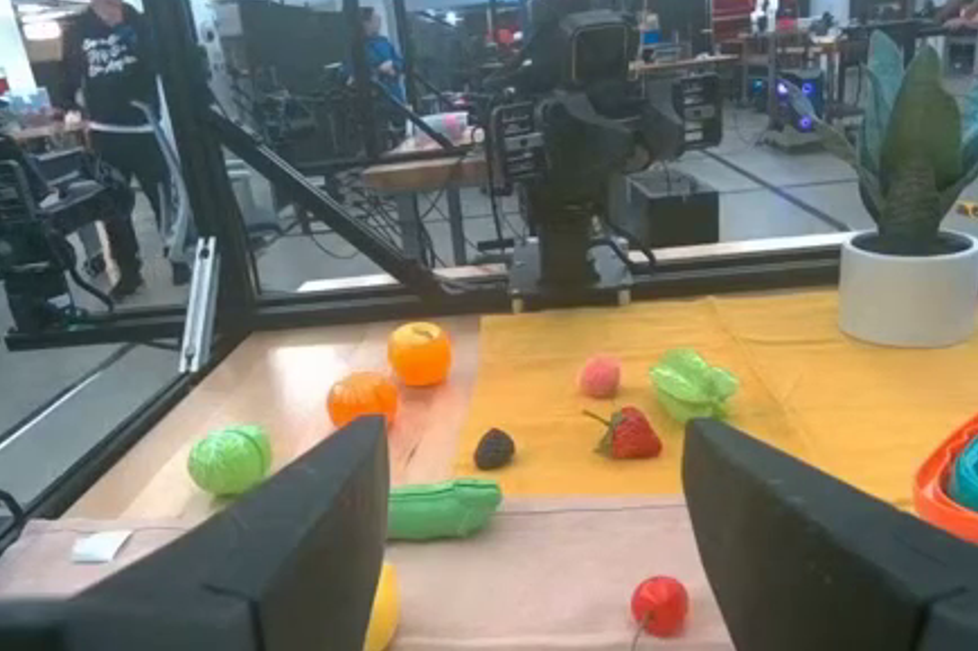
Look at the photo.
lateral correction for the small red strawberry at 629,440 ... Right
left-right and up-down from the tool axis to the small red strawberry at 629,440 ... 8.6 cm right / 16.4 cm down
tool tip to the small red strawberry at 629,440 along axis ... 31.1 cm
